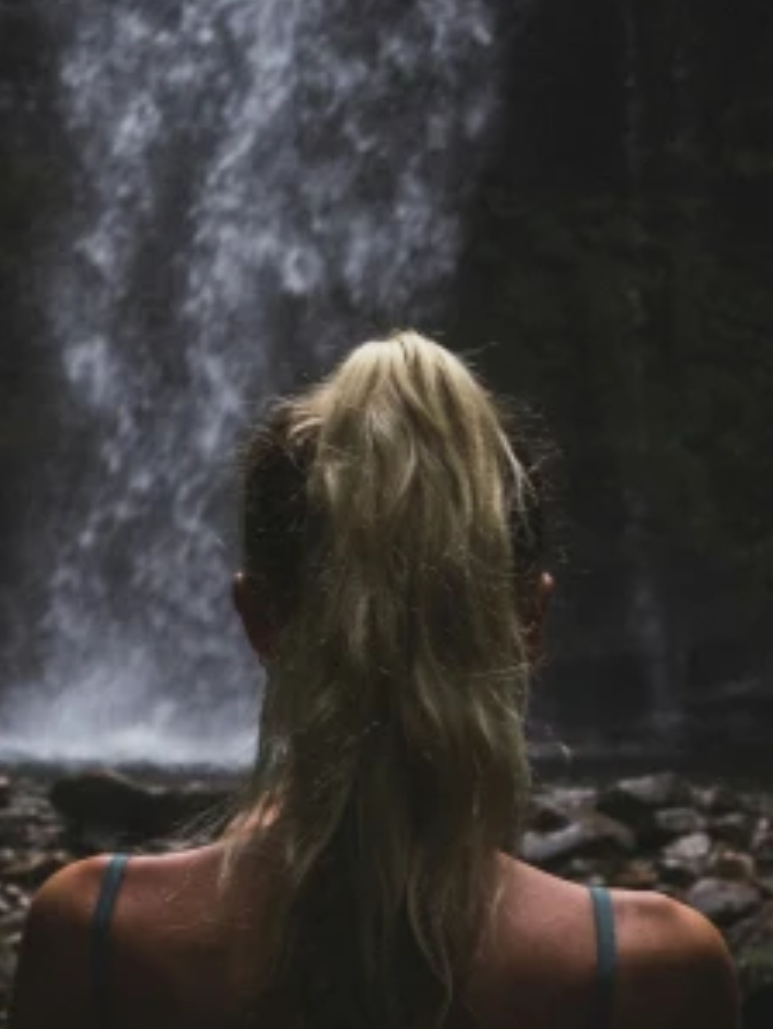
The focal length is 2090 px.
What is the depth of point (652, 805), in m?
7.613
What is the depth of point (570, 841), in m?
6.918
